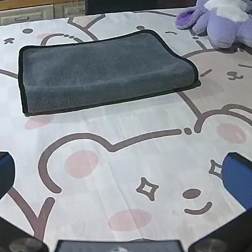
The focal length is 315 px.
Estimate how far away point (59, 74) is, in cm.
54.5
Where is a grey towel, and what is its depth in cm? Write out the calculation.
Pixel: (104, 72)
Edge pixels: (18, 83), (187, 59)
Span in pixels = √((187 - 18)² + (83 - 59)²) = 171 px
Actual span ≈ 30.6 cm
Distance = focal length · actual span / span in pixels = 315 · 30.6 / 171 = 56.4 cm
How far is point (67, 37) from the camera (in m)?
0.685
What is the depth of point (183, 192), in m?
0.372
